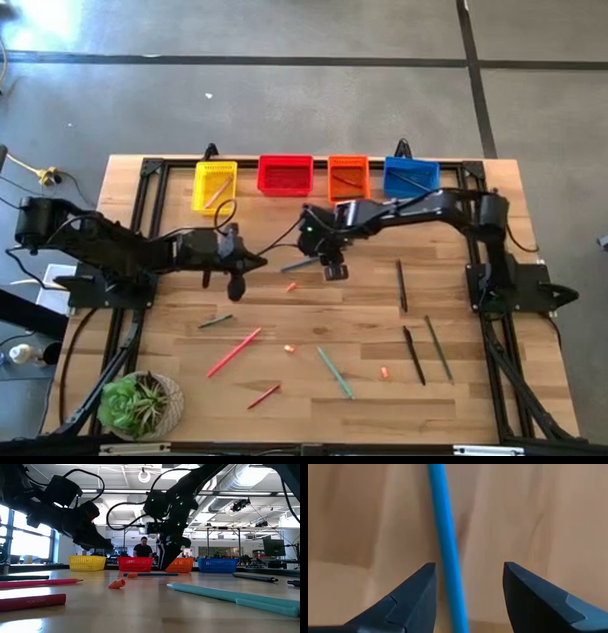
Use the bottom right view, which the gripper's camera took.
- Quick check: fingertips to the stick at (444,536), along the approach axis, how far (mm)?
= 17
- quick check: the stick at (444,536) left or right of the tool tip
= left
